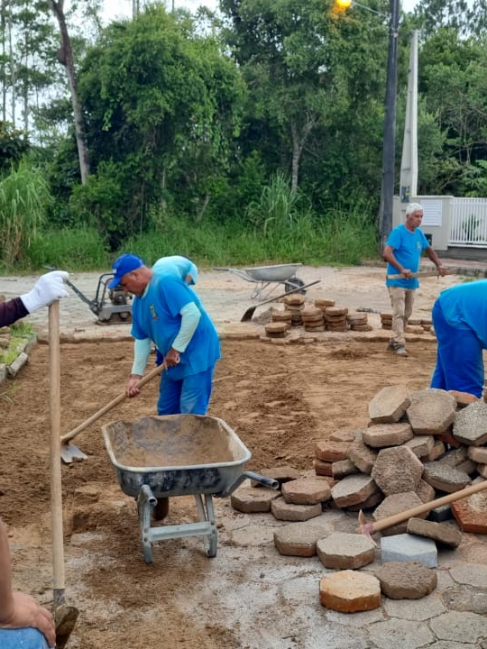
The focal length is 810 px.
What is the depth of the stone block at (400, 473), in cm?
479.7
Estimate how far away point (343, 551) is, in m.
4.219
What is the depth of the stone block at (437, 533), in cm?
434.8
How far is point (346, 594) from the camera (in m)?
3.797
